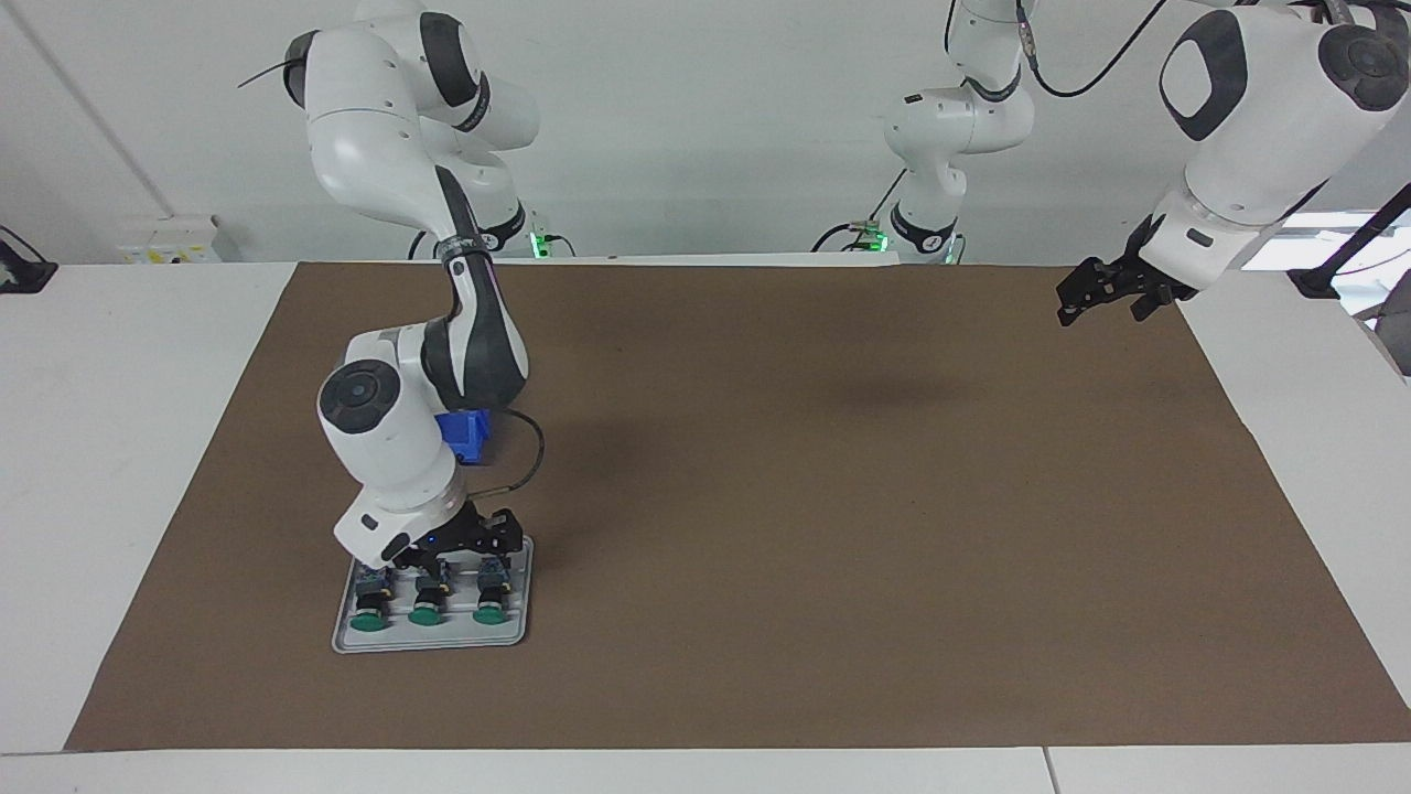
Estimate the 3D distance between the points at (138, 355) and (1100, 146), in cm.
218.0
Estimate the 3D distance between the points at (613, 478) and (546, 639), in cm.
23.9
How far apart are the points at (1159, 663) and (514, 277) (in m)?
1.12
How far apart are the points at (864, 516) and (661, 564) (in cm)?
29.3
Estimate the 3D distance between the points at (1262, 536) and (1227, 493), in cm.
7.0
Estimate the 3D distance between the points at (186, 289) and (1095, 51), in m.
1.96
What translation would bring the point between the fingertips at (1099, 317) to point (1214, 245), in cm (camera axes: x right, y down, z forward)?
-2.1, -3.8, -20.6
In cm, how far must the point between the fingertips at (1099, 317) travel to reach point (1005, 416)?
29.1
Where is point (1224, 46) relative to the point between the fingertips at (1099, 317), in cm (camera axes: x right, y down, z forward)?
-4.0, -19.0, -24.2
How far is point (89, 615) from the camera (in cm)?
85.4
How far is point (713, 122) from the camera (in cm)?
169.7
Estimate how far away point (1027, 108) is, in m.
1.11
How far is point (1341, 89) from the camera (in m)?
0.48
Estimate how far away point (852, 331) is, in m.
1.15
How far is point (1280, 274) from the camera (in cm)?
126.5
